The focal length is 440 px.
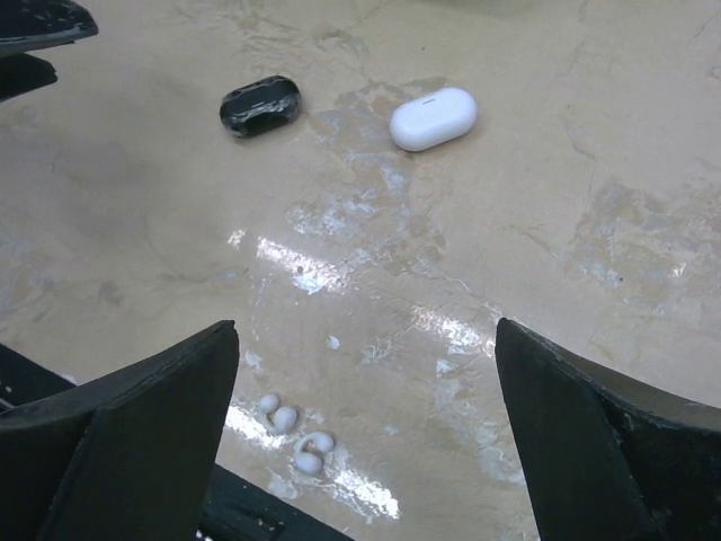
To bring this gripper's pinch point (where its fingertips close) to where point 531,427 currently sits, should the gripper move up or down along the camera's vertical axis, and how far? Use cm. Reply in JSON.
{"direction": "down", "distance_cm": 2.2}

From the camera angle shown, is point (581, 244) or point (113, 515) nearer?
point (113, 515)

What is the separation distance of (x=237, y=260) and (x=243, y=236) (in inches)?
0.80

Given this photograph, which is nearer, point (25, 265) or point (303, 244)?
point (303, 244)

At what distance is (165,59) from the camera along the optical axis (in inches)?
15.68

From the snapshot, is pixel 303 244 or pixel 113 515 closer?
pixel 113 515

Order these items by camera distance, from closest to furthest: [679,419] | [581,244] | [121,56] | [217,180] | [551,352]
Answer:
1. [679,419]
2. [551,352]
3. [581,244]
4. [217,180]
5. [121,56]

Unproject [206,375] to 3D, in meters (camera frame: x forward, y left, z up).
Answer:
(0.120, 0.044, -0.027)

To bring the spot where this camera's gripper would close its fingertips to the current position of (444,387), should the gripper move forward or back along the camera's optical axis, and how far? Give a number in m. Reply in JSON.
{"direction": "forward", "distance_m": 0.147}

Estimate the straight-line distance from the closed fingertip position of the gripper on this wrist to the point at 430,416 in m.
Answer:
0.166

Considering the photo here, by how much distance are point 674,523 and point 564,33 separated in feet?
1.285

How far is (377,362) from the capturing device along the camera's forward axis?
1.002 feet

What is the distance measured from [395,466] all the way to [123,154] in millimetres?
334

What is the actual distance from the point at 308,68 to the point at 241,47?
0.223 ft

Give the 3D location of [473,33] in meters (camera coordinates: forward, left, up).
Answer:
(0.367, -0.087, 0.204)

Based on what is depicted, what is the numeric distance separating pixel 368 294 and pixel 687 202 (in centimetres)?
23.5

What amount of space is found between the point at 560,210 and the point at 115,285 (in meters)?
0.342

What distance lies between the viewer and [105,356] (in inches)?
12.98

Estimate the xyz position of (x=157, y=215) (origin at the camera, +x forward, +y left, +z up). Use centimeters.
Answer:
(35.6, 17.2, 5.0)

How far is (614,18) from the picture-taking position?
35.5 cm

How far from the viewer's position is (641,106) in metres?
0.332

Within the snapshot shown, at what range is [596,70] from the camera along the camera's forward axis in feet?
1.131

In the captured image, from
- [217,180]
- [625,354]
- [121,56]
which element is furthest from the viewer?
[121,56]

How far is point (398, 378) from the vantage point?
0.301m

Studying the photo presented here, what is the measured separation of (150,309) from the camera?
1.100 ft

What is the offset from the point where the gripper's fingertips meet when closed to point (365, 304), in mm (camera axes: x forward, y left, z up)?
(168, 1, -2)

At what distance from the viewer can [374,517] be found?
0.919 ft
